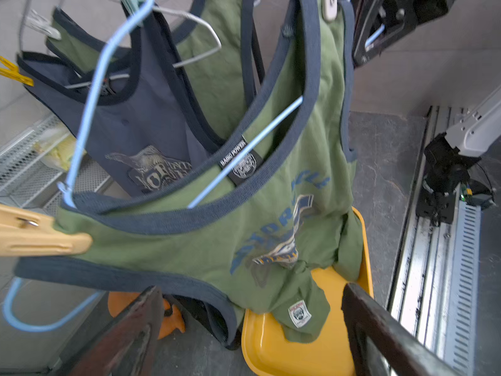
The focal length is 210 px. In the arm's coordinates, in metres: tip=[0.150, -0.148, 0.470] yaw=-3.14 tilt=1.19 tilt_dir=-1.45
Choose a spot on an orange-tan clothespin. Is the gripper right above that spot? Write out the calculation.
Orange-tan clothespin: at (8, 231)
Going straight down, the gripper lands at: (314, 354)
Offset right in the image: about -0.125 m
Offset up in the image: about 0.030 m
Image right, in the arm's axes = (cos(yaw), sin(yaw)) = (cos(-3.14), sin(-3.14)) = (-1.000, -0.002)
Image up, in the arm's axes = (-sin(yaw), cos(yaw)) = (0.002, -1.000)
Move = offset right * image right + offset up * image up = -0.125 * (-1.000, -0.002) + 0.030 * (0.002, -1.000) = (0.125, -0.030) m
New position = tip + move = (0.150, -0.148) + (0.125, -0.030) = (0.275, -0.178) m
Distance to move = sqrt(0.125^2 + (-0.030)^2) = 0.129 m
Lined up (within 0.02 m)? 0.129 >= 0.02, so no
